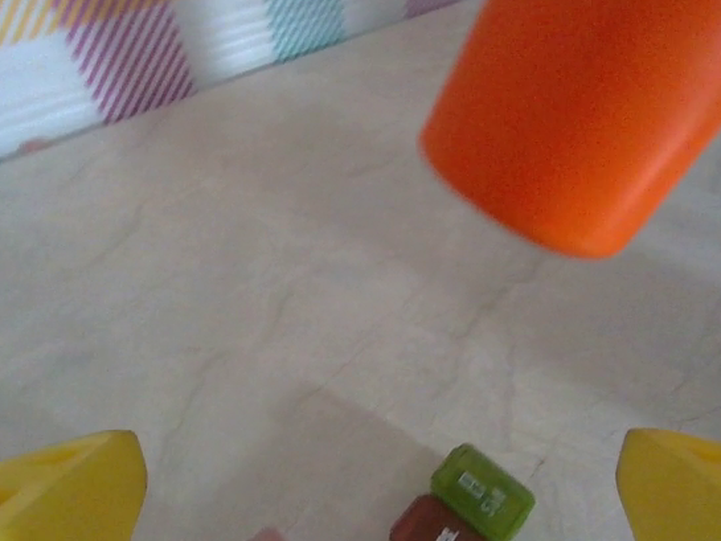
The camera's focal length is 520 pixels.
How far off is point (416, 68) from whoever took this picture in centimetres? 51.4 centimeters
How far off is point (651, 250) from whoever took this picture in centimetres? 35.0 centimeters
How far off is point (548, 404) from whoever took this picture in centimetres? 27.9 centimeters
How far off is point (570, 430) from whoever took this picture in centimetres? 26.9 centimeters
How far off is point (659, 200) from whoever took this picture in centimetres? 10.3 centimeters
